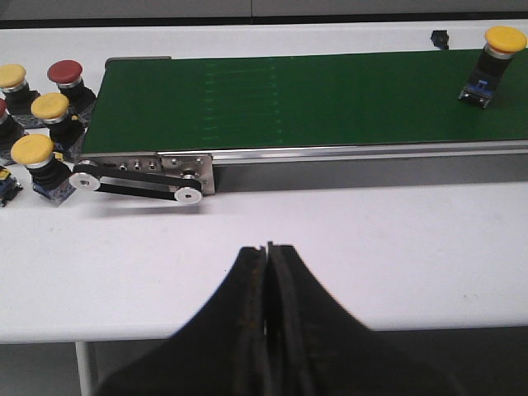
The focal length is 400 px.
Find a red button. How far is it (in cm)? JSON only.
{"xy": [63, 72], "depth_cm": 46.6}
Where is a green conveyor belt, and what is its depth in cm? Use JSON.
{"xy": [158, 105], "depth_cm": 44.0}
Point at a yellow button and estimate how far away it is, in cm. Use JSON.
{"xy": [505, 39], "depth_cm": 39.2}
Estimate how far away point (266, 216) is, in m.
0.437
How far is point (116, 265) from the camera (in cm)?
40.1
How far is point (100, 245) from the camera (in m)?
0.415
